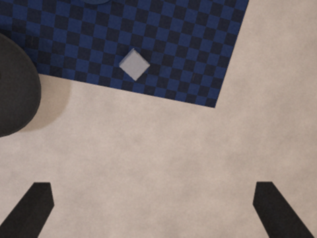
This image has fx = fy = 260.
Prompt: The cube seen at x=134, y=64 or the spot at pixel x=225, y=99: which one is nearer the camera?
Response: The cube seen at x=134, y=64.

Prompt: Give me the direct distance from the spot at pixel x=225, y=99 to the cube seen at x=134, y=64.
Response: 14.8 cm.

Prompt: Of the two, the spot at pixel x=1, y=74 and the spot at pixel x=258, y=129, which one is farther back?
Response: The spot at pixel x=258, y=129.

